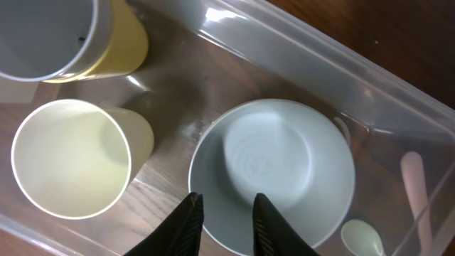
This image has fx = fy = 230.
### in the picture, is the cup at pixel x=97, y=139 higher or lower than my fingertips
Higher

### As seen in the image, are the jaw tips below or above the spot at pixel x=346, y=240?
Above

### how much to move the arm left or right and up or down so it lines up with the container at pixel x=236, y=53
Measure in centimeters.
right 0.9, up 4.3

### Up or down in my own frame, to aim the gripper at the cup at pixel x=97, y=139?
down

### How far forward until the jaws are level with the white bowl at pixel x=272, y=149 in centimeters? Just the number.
12.8

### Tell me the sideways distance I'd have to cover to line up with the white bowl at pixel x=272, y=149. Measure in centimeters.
right 4.6

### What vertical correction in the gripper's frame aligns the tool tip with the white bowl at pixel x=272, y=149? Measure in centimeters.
down 4.4

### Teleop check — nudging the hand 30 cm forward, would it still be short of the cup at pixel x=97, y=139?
No

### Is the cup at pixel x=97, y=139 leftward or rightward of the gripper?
left

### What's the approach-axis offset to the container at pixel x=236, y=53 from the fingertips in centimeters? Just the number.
15.8

